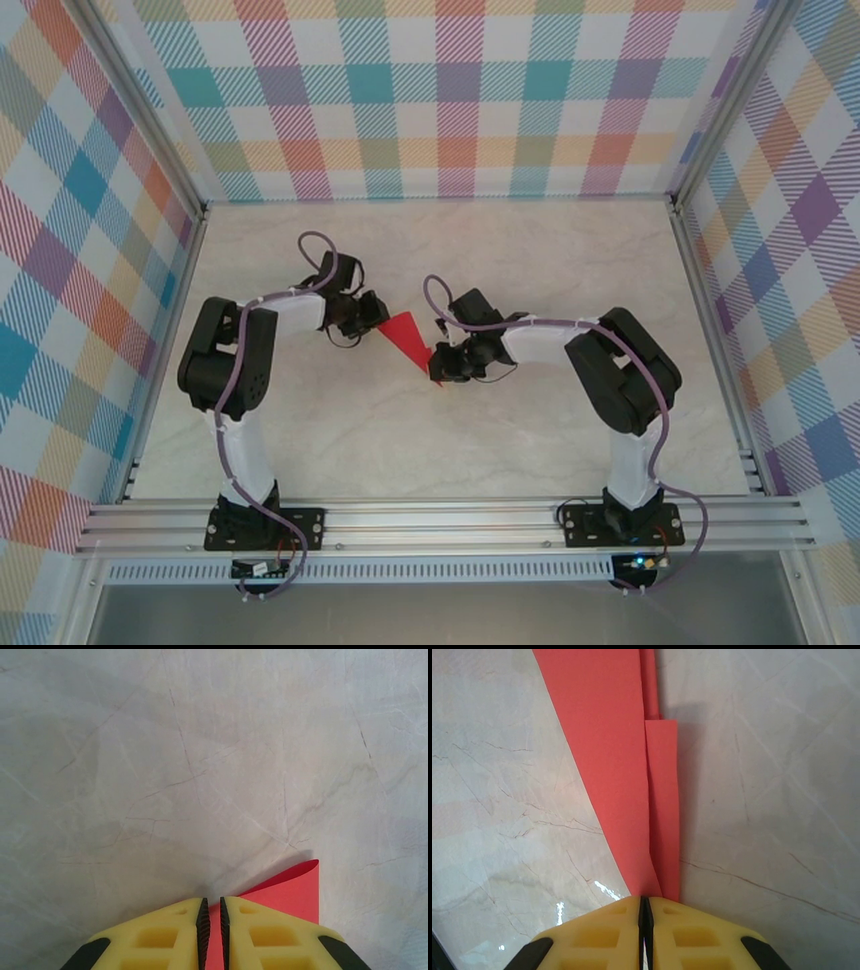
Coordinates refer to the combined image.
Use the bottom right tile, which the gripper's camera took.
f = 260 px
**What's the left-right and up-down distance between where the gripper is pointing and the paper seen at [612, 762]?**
left: 0.012 m, up: 0.048 m

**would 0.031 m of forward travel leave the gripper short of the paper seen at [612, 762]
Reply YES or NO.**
NO

